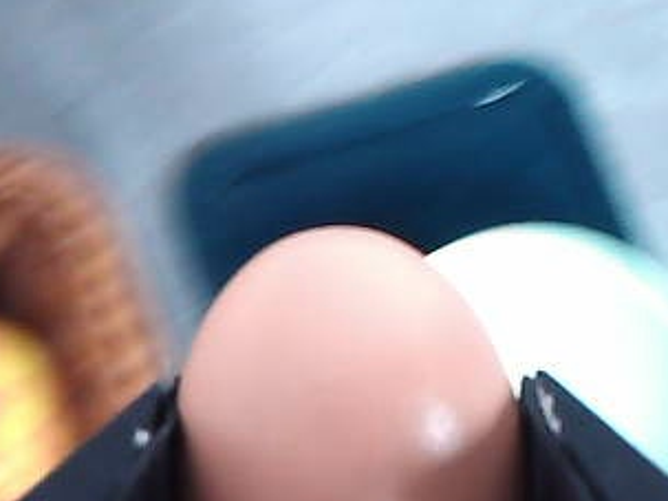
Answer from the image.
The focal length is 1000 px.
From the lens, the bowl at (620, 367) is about 13.4 inches away.
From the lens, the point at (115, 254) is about 11.0 inches away.
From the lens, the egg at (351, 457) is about 4.0 inches away.
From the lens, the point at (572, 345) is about 13.5 inches away.
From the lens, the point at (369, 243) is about 4.7 inches away.
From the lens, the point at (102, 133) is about 13.8 inches away.
